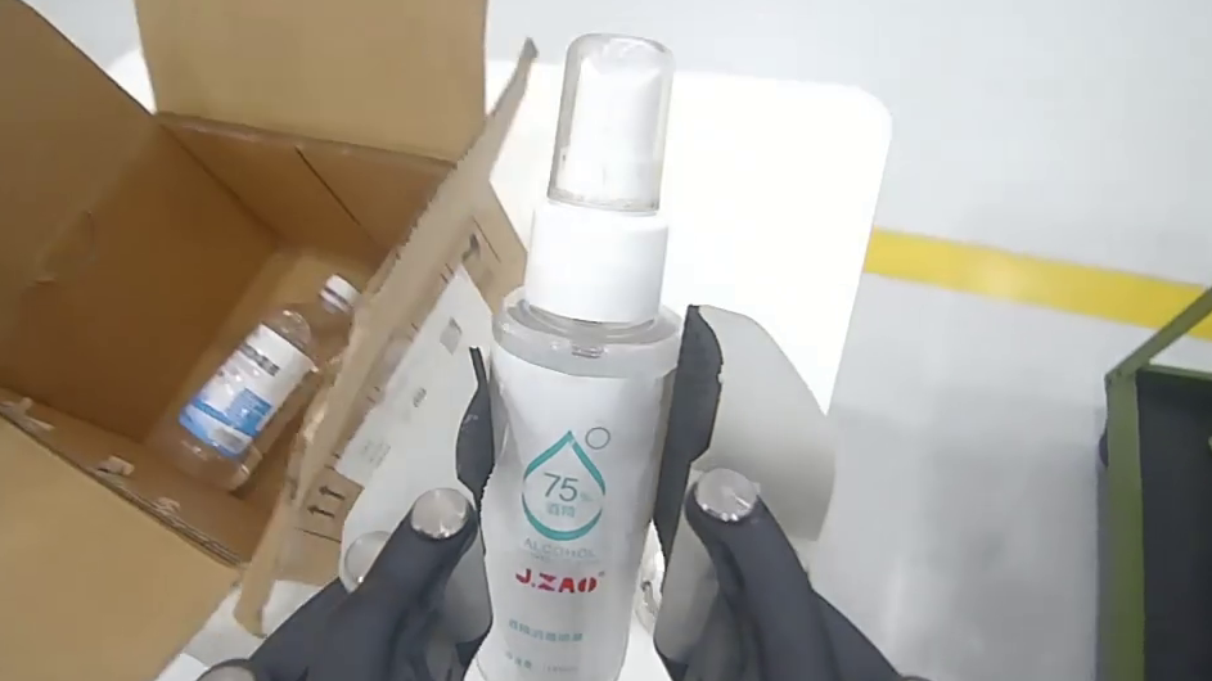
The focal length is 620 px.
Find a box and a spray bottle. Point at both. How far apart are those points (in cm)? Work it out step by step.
Box: at (3, 549), depth ≈ 29.1 cm
Spray bottle: at (586, 346), depth ≈ 10.9 cm
Gap in the image plane ≈ 29.7 cm
Depth gap = 29.1 - 10.9 = 18.2 cm
Distance = sqrt(gap in the image plane^2 + depth gap^2) = sqrt(29.7^2 + 18.2^2) = 34.8 cm
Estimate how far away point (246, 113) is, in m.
0.421
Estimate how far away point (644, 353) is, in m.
0.110
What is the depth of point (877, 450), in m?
0.976
